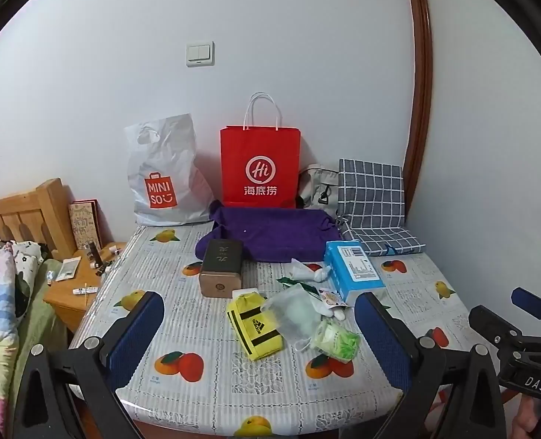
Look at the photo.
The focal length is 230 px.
> Depth estimate for the spot at pixel (201, 43), please. A rough figure will do.
53 centimeters
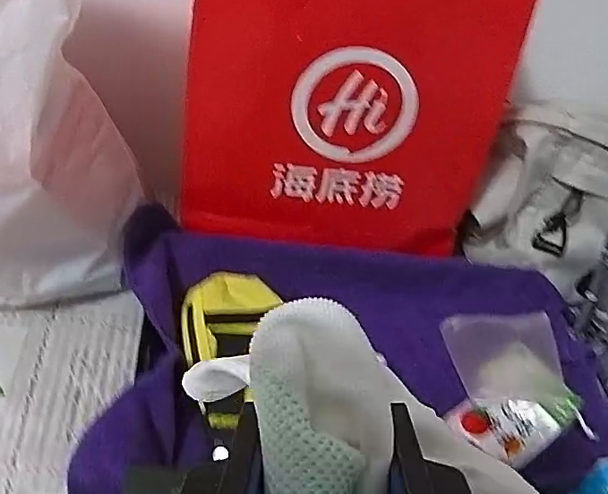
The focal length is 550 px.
> Depth estimate for the spot at pixel (29, 397), please. A rough figure will do.
32 centimeters
